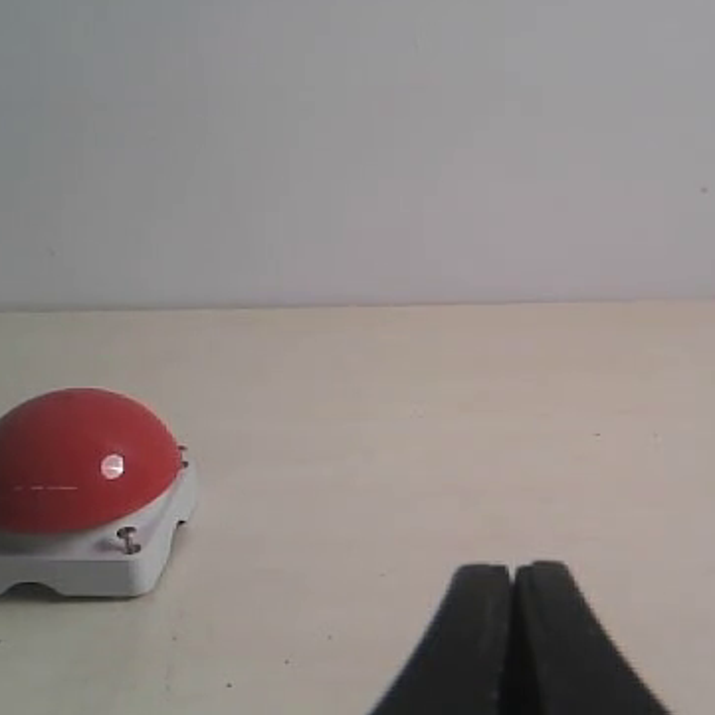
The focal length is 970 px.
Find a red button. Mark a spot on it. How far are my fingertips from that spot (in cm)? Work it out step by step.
Where the fingertips would meet: at (514, 639), depth ≈ 12.0 cm
Red button: at (70, 462), depth ≈ 41.5 cm
Ahead = object depth - fingertip depth = 41.5 - 12.0 = 29.5 cm
Right of the fingertips ≈ -18.4 cm
Down from the fingertips ≈ 0.7 cm
Distance = √(ahead² + right² + down²) = √(29.5² + (-18.4)² + 0.7²) = 34.8 cm
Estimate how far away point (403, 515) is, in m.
0.482
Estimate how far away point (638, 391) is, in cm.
59.1
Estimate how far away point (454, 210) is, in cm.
68.7
